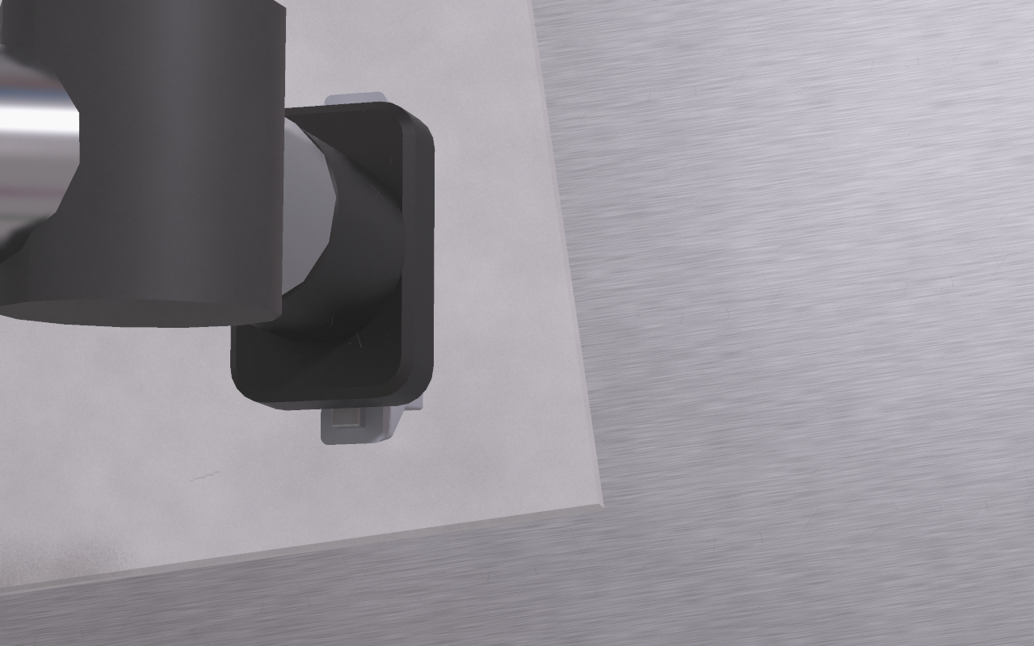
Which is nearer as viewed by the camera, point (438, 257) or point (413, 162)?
point (413, 162)

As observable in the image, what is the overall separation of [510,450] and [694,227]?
3.074 ft

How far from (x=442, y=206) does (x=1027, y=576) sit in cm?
98.5

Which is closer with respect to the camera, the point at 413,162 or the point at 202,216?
the point at 202,216

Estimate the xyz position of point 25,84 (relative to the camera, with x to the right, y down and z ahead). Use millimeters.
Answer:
(-124, -60, 837)

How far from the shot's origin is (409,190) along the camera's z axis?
99.5 centimetres

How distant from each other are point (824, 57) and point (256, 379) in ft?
4.153

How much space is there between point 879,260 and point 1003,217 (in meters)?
0.088

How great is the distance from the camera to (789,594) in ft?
7.157

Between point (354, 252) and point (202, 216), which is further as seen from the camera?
point (354, 252)

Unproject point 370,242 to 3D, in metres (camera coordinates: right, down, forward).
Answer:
(-0.042, -0.023, 0.958)

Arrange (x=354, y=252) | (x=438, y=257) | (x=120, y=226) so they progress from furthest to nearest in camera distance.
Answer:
(x=438, y=257), (x=354, y=252), (x=120, y=226)

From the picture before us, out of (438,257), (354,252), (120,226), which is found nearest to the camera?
(120,226)

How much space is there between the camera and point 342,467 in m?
1.283

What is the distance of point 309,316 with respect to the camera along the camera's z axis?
0.958 meters

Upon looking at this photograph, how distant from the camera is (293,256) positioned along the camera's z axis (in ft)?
2.999

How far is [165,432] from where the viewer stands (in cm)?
128.4

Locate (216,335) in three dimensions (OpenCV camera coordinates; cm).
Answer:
(-11.7, 0.5, 128.8)

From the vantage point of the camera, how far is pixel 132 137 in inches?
32.89

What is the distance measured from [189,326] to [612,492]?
1.301 meters

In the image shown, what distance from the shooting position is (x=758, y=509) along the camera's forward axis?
2.187 meters

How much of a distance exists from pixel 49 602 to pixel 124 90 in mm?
1383

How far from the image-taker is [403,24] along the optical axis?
4.264 feet
